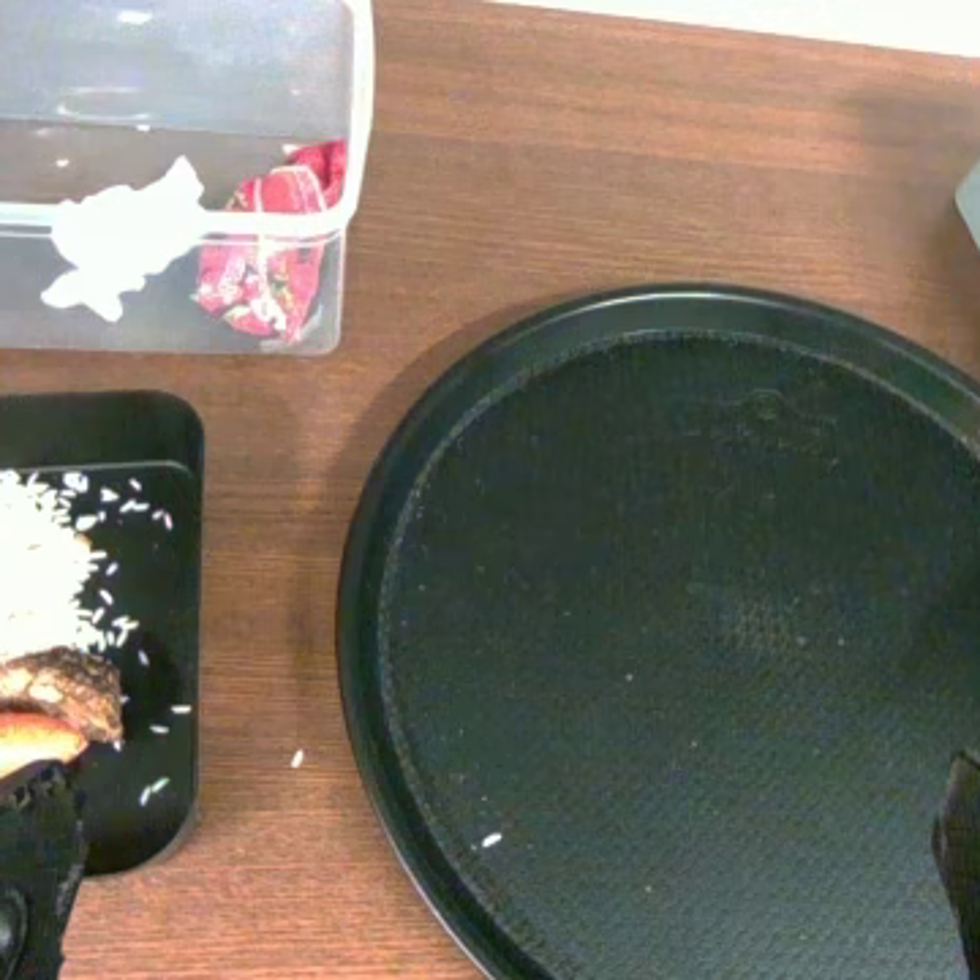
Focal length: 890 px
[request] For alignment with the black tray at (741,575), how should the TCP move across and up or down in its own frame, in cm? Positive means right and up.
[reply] [10.2, -13.7]
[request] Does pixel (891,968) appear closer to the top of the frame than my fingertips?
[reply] no
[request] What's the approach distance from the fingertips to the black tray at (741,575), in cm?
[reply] 27.1
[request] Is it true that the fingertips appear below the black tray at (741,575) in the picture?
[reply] yes
